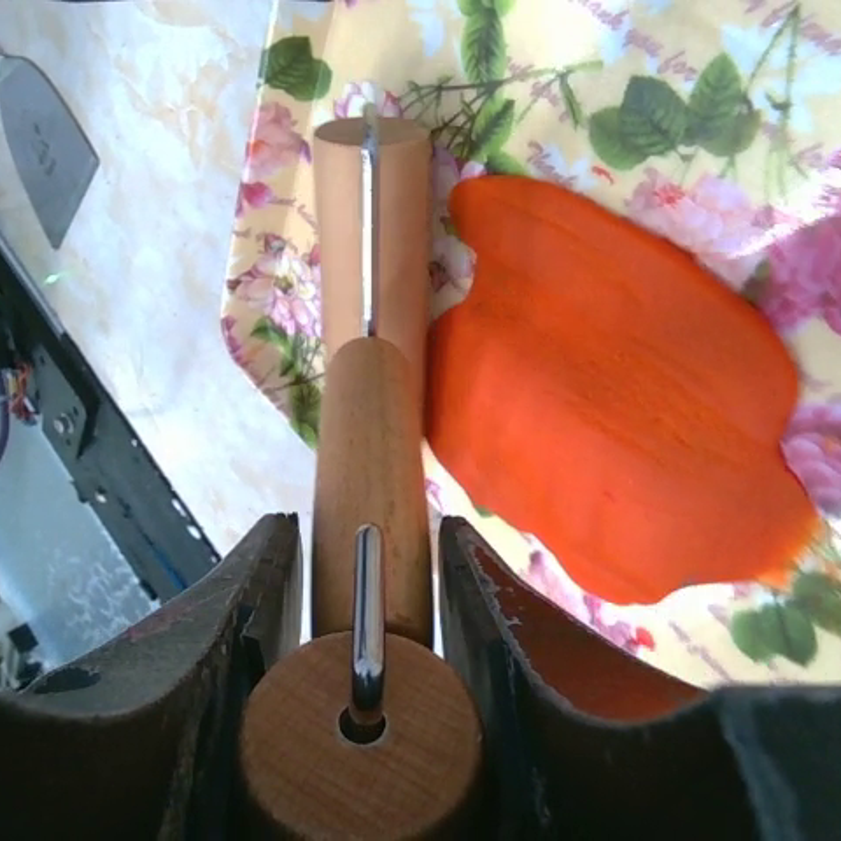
Sweeping your gaze from the left side of the picture, which of the dough at column 612, row 388 or the roller at column 367, row 263 would you notice later?
A. the roller B. the dough
B
A person stands across from the camera looking straight at it. To that person, is the dough at column 612, row 388 on the left or right side of the roller at column 367, row 263?
A. left B. right
A
